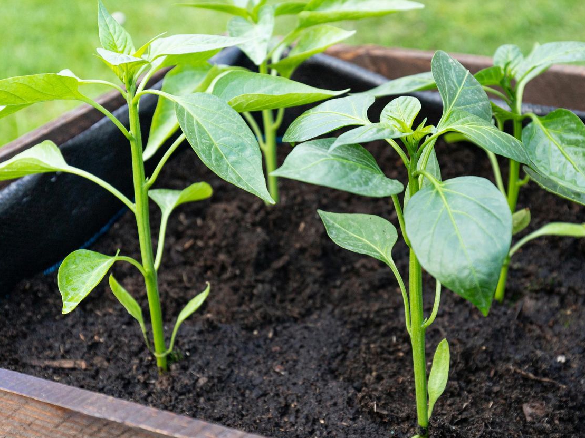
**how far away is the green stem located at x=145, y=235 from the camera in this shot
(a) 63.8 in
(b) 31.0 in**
b

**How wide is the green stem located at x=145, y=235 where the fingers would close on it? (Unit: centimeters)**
0.8 cm

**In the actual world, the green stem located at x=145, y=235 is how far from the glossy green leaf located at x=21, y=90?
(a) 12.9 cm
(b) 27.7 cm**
a

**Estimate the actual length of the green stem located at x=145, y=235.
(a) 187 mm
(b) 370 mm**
a

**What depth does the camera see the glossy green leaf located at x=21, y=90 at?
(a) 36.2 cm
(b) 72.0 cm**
b

